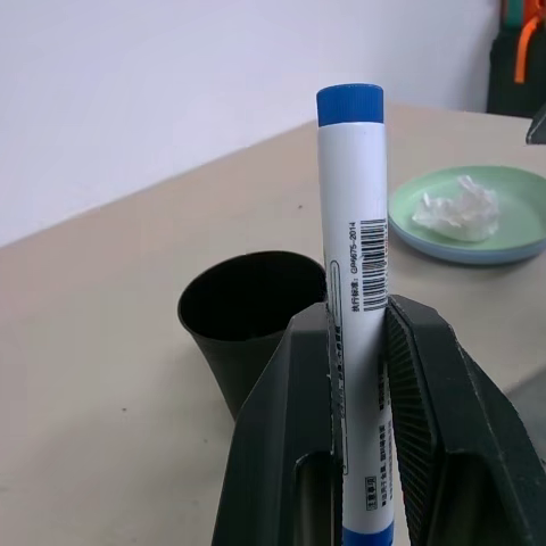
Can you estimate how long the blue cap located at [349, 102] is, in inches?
0.5 in
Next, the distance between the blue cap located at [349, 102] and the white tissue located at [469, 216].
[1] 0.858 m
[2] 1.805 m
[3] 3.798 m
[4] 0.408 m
4
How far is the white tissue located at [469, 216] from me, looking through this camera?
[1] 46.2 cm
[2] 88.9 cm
1
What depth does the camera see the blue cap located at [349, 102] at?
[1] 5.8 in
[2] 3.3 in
2
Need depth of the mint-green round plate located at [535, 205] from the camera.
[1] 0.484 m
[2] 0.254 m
1
